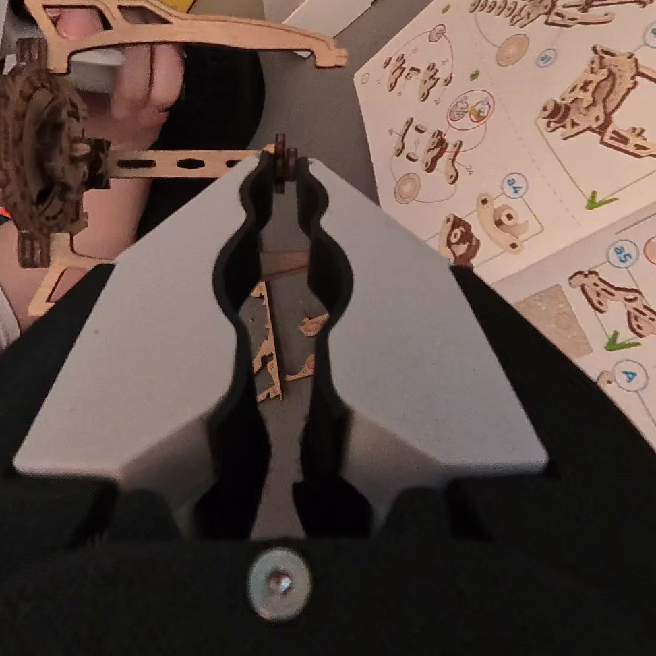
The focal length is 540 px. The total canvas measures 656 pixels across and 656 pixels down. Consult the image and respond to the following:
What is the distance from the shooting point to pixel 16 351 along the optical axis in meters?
0.078

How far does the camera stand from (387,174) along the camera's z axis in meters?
0.256

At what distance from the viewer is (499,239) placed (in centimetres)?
21.8

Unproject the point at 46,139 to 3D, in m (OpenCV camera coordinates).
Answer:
(-0.071, -0.047, 0.125)

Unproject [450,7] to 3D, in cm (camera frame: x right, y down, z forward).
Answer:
(6.1, -15.9, 24.6)

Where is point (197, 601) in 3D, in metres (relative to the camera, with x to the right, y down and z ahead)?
(-0.012, 0.024, 0.055)

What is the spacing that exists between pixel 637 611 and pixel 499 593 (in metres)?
0.014

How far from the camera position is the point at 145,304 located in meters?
0.086

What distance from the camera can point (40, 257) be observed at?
129 mm

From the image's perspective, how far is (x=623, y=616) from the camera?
0.061 meters

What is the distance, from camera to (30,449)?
6.8 centimetres

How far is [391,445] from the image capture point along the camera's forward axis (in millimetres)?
72

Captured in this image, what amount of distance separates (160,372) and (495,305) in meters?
0.053

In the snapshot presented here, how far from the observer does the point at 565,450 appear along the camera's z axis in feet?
0.239
